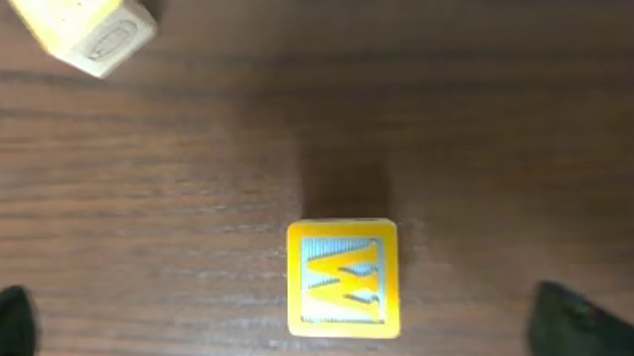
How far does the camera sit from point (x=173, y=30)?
roughly 182 millimetres
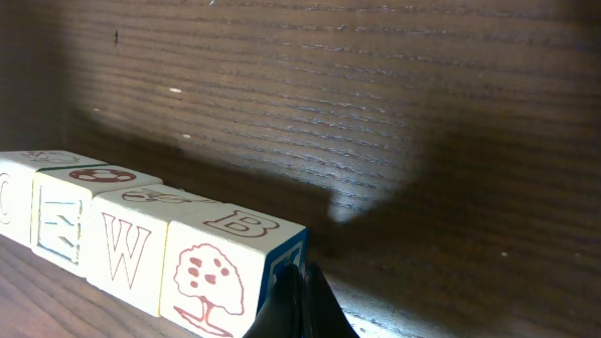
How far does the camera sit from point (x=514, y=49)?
roughly 81 millimetres
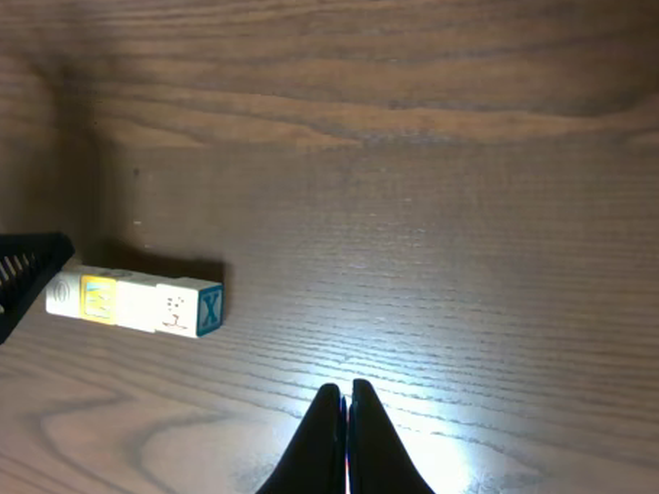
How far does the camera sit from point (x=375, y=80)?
roughly 269 millimetres
